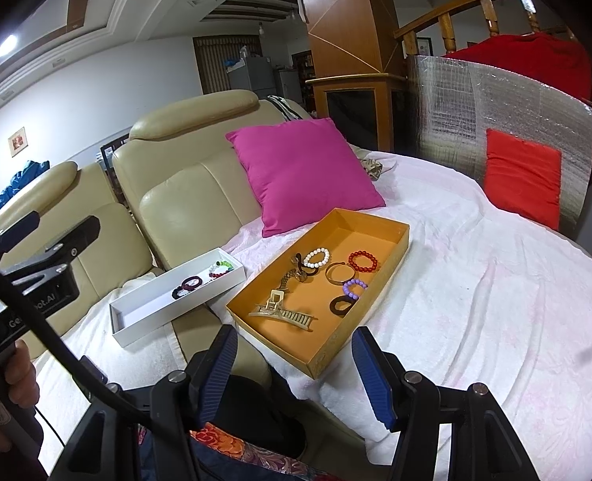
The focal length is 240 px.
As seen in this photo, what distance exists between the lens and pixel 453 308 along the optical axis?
0.367 m

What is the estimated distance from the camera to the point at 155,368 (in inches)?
13.60

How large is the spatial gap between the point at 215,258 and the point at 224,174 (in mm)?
266

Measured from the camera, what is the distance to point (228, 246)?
66.6 centimetres

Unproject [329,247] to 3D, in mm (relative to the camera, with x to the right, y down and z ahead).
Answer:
(78, 17, 570)

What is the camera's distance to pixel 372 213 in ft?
2.298

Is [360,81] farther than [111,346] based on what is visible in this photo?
Yes

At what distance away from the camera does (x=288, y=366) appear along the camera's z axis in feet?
1.290

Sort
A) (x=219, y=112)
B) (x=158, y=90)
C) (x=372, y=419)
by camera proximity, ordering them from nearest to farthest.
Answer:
(x=372, y=419)
(x=219, y=112)
(x=158, y=90)

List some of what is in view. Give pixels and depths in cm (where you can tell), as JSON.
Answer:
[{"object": "silver panel", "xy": [466, 118], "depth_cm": 84.0}, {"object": "pink cushion", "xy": [304, 173], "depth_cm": 65.8}, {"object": "white cloth", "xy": [486, 295], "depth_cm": 36.6}, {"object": "orange tray", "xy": [401, 240], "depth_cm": 45.6}, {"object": "red cushion", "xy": [523, 177]}, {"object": "dark ring", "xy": [342, 305]}]

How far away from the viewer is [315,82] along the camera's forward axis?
41.85 inches

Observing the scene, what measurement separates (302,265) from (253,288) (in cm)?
12.8

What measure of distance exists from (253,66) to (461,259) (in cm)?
466.5

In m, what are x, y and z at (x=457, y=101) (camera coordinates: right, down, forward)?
(0.758, -0.688, 0.821)

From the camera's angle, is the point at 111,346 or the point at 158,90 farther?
the point at 158,90

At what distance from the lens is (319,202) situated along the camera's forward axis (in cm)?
66.5

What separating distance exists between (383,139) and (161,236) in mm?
1011

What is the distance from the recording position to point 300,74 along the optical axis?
181.21 inches
